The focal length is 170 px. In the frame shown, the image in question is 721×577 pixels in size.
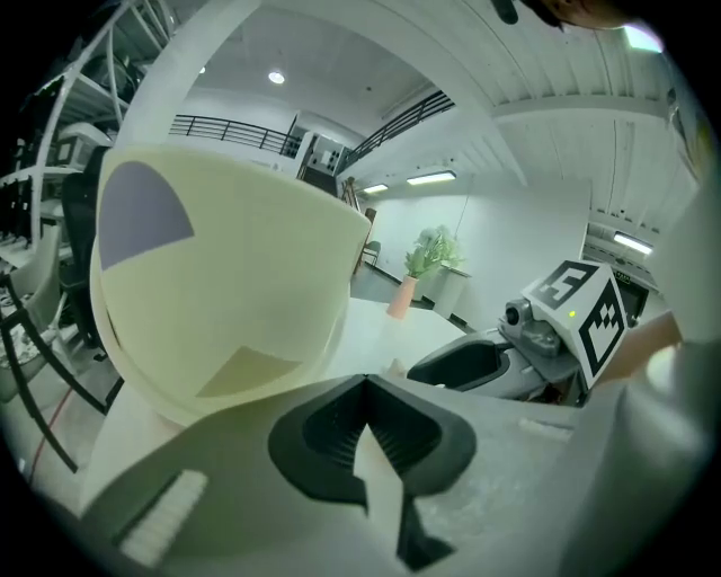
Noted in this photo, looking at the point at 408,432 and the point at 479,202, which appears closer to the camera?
the point at 408,432

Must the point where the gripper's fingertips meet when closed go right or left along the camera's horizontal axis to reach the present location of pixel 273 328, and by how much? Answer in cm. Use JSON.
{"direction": "left", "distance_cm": 4.2}

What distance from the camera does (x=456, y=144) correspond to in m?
1.81

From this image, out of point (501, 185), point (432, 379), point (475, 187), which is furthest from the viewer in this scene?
point (475, 187)

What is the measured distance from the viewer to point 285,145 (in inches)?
160.08

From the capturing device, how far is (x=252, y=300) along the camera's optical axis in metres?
0.05

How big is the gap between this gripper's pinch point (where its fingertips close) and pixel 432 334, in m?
0.41

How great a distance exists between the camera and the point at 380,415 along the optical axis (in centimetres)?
8.3

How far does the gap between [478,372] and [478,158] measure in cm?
318.8

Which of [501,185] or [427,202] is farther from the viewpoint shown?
[427,202]

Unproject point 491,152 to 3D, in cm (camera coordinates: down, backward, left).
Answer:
(-192.5, -162.9, -180.2)

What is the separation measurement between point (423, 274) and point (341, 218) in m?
0.43

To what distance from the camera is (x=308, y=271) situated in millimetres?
61

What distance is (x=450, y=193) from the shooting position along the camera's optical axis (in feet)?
8.87

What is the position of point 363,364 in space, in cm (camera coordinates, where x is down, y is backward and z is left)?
(11.8, -25.6, -0.1)

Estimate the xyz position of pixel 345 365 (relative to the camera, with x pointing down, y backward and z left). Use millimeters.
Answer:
(113, -240, 26)

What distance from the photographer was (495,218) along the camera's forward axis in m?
2.02

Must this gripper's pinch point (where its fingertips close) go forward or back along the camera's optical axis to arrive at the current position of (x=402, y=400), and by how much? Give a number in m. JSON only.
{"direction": "back", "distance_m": 0.041}

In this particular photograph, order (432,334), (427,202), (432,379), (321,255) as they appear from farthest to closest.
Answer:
(427,202) > (432,334) > (432,379) > (321,255)

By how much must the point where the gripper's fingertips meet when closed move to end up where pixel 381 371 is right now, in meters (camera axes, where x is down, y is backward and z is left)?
(0.074, -0.142, -0.022)

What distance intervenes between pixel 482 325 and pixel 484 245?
115.9 cm

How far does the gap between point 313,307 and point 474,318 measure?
2.65m

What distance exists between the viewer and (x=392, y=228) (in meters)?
3.90

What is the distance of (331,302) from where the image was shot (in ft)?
0.28

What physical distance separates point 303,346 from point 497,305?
2579 millimetres

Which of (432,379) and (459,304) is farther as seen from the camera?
(459,304)

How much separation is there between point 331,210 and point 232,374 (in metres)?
0.07
